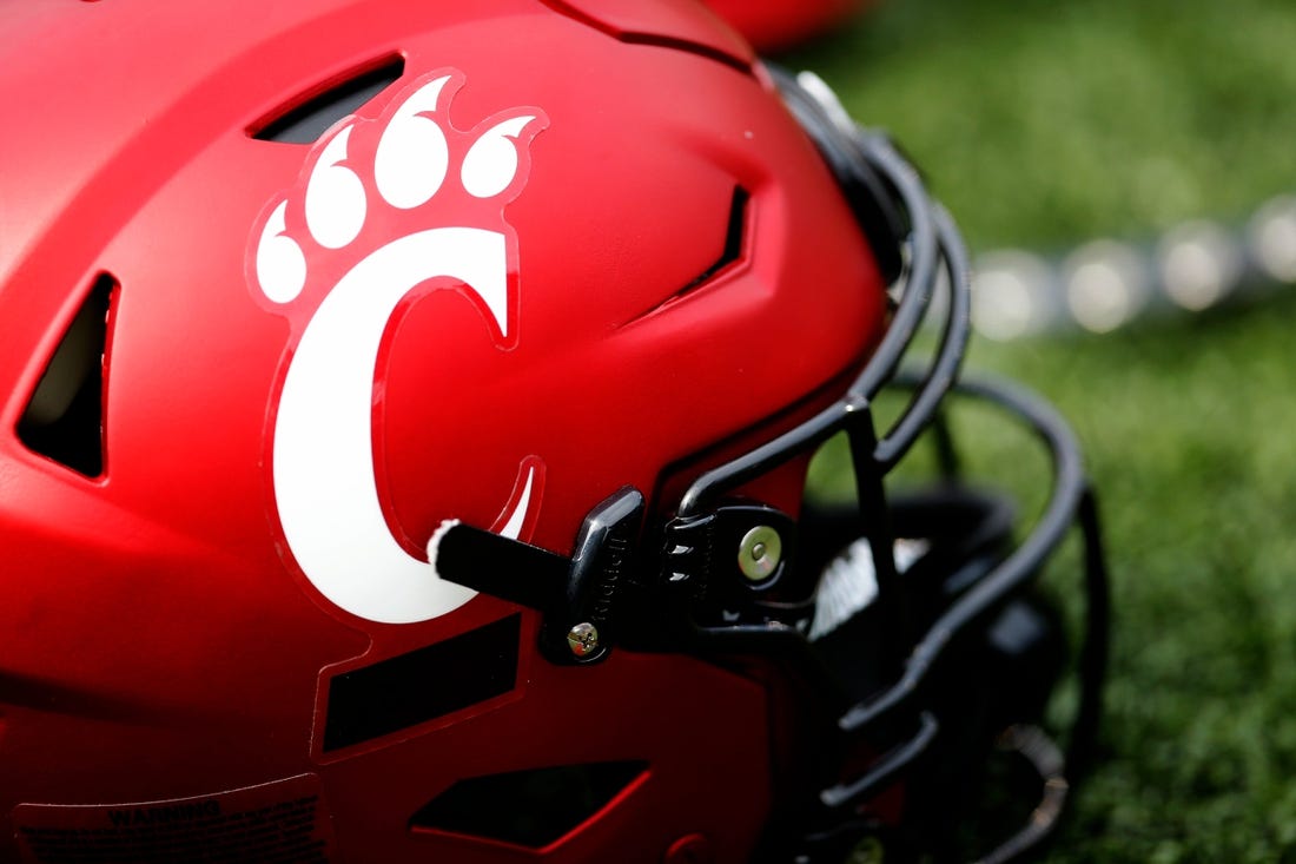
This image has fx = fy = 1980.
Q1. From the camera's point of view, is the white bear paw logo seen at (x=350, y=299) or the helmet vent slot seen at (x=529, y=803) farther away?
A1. The helmet vent slot.

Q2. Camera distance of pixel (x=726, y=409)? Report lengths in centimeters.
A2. 42.8 centimeters.

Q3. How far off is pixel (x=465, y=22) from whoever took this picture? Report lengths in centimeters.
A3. 42.5 centimeters.

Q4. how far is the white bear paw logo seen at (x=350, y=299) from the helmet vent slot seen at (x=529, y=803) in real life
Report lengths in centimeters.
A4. 14.0 centimeters.

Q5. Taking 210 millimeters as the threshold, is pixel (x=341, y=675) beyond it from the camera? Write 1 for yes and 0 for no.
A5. 1

